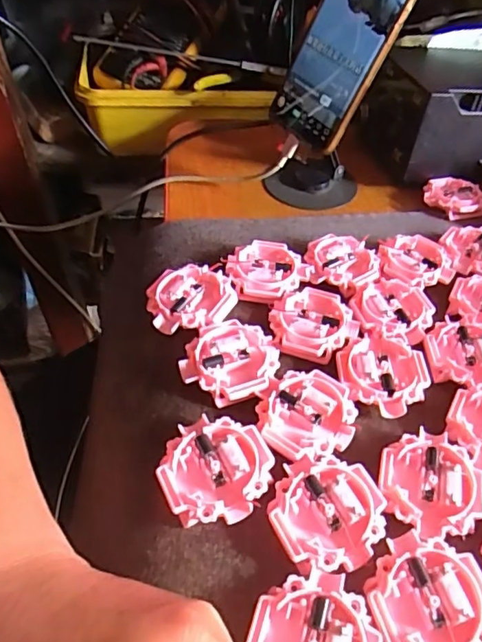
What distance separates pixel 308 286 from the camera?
0.345m

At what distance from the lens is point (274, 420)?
0.277m

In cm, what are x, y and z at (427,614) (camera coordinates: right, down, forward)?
(7.9, 12.4, 21.5)

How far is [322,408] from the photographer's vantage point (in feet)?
0.914

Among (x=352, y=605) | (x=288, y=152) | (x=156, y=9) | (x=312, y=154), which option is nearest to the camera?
(x=352, y=605)

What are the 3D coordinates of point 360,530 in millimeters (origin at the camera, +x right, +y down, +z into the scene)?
(56, 96, 237)

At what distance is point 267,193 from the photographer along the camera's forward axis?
443 mm

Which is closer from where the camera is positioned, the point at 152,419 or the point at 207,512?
the point at 207,512

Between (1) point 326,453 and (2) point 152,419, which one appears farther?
(2) point 152,419

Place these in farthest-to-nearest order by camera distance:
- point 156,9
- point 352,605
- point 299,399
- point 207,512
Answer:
point 156,9 → point 299,399 → point 207,512 → point 352,605

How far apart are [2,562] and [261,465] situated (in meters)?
0.112

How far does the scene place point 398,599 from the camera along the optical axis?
223 mm

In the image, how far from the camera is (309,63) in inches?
15.83

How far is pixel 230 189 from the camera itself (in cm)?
44.6

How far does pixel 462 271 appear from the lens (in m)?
0.365

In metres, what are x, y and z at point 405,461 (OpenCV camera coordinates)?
(0.086, 0.073, 0.263)

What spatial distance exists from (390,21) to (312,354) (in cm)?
23.8

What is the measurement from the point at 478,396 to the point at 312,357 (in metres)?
0.099

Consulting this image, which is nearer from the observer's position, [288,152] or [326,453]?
[326,453]

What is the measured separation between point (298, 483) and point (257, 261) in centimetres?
16.1

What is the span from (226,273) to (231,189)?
12.6cm

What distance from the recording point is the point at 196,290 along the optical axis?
338mm

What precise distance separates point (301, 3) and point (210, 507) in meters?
0.496
